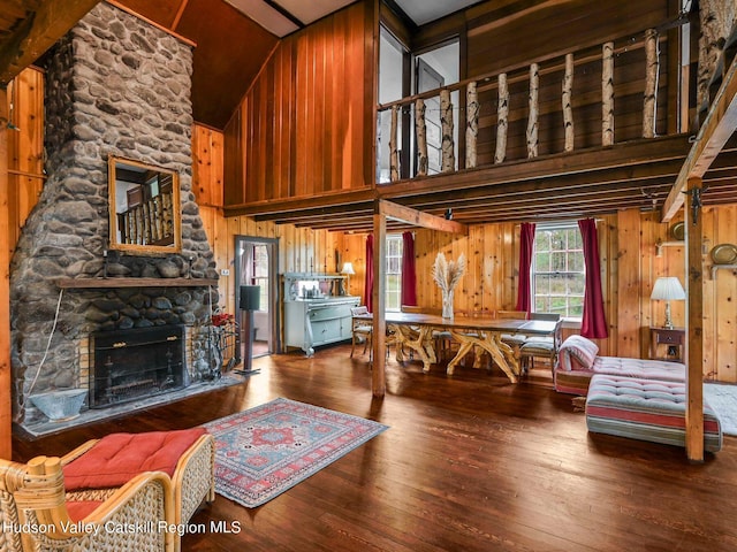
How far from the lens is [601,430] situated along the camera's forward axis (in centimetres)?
344

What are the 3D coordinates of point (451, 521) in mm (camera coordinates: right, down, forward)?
(470, 1384, 2207)

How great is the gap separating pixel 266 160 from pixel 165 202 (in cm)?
160

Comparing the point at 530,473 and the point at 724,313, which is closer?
the point at 530,473

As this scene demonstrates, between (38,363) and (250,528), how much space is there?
9.83ft

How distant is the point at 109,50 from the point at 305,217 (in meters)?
3.21

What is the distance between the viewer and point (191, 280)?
191 inches

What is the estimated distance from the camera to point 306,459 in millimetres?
2953

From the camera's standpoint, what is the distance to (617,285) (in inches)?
229

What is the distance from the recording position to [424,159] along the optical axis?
14.5 feet

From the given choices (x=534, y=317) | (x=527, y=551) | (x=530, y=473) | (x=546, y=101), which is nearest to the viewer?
(x=527, y=551)

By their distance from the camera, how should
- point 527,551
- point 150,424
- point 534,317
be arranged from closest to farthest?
point 527,551, point 150,424, point 534,317

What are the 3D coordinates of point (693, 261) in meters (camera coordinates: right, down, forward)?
(2.41, -0.11, 2.90)

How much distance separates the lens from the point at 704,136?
2396 mm

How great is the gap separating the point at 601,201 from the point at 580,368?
2.14 metres

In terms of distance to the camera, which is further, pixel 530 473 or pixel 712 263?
pixel 712 263

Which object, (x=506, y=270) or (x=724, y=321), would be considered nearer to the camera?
(x=724, y=321)

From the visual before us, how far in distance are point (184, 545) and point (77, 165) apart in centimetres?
376

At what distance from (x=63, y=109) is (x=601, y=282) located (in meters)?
7.19

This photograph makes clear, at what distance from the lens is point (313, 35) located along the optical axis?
17.3 ft

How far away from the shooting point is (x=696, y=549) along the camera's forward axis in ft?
6.49

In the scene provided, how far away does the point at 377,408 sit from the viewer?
4.10 m

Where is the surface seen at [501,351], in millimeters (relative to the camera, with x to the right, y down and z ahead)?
(1872, 1061, 5516)
